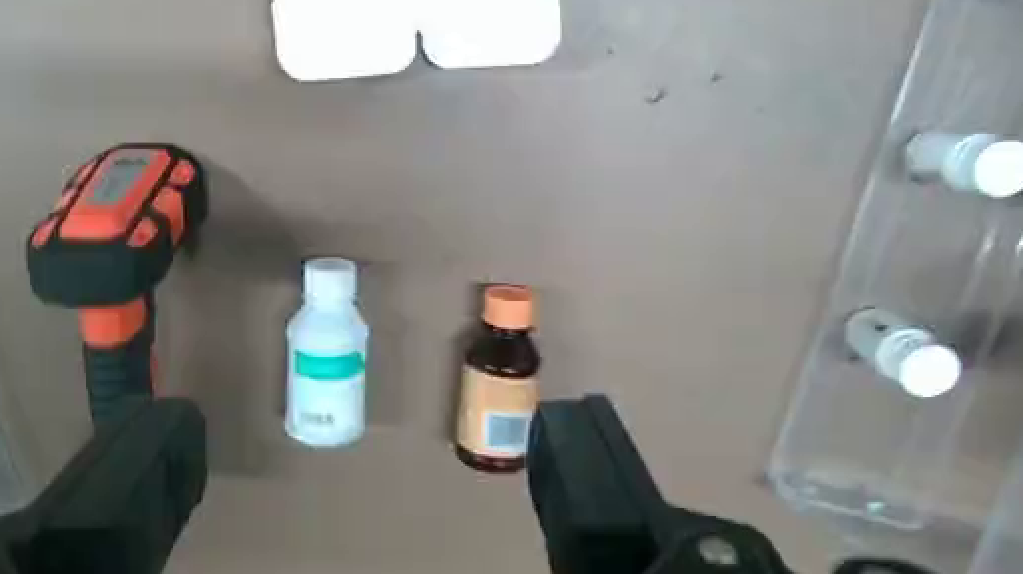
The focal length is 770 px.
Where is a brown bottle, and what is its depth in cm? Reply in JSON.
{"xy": [499, 373], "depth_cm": 41.7}
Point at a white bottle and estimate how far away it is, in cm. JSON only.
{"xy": [326, 333], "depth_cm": 41.8}
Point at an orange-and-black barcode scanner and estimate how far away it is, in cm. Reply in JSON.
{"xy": [130, 206], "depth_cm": 38.1}
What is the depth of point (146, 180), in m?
0.406
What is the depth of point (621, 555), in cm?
10.0
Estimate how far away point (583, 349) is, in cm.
45.3
